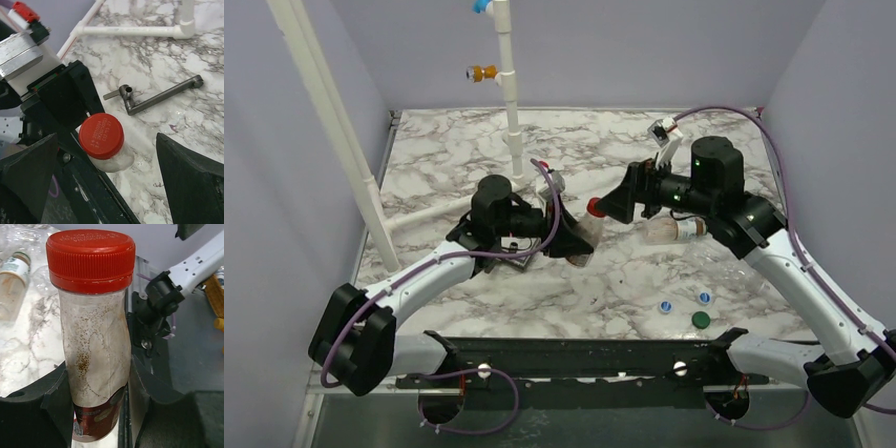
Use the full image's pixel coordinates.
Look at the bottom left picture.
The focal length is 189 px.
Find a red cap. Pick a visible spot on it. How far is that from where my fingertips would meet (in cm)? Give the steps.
Where the fingertips would meet: at (103, 359), depth ≈ 14.9 cm
Red cap: at (89, 260), depth ≈ 6.9 cm
Ahead = object depth - fingertip depth = 6.9 - 14.9 = -8.0 cm
Right of the fingertips ≈ -0.1 cm
Down from the fingertips ≈ -4.6 cm
Straight-line distance = √(ahead² + right² + down²) = √((-8.0)² + (-0.1)² + (-4.6)²) = 9.2 cm
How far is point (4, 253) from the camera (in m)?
0.45
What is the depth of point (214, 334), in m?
0.68
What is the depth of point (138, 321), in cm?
52.3
